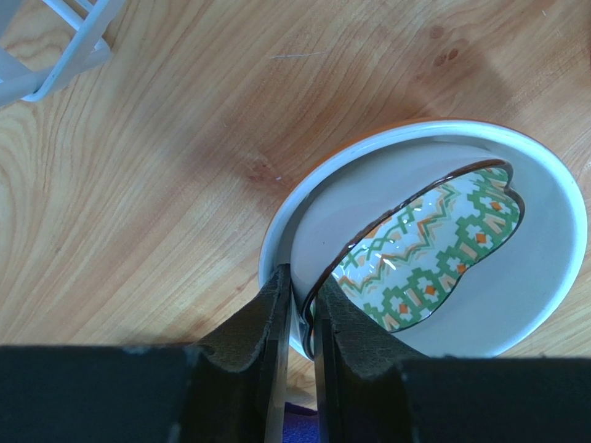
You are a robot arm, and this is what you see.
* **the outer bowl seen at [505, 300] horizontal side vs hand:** Right
